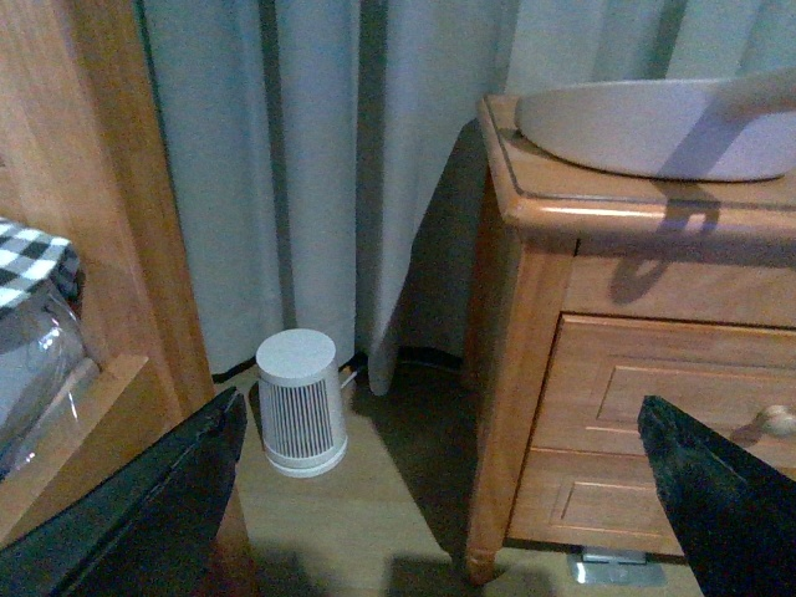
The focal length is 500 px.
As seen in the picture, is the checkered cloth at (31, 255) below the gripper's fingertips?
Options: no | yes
no

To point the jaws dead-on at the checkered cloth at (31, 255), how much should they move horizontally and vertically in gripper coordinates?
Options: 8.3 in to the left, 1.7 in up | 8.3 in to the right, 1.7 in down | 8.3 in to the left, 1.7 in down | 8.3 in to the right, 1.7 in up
8.3 in to the left, 1.7 in down

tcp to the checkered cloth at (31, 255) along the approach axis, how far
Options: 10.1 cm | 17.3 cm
17.3 cm

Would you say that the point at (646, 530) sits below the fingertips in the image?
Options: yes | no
yes

